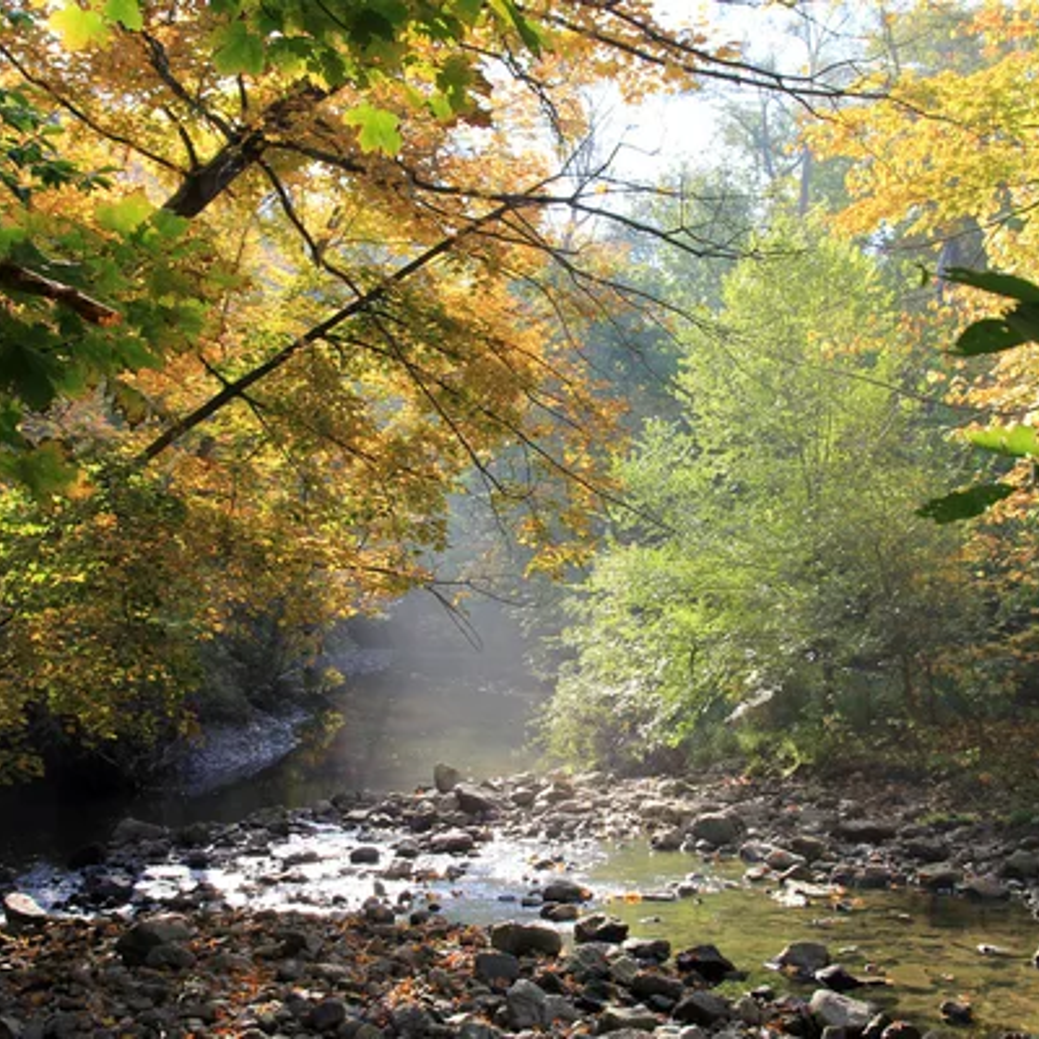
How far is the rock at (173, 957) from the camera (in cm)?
784.4
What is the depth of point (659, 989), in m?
7.637
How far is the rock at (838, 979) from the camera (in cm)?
786.3
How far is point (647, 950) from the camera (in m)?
8.641
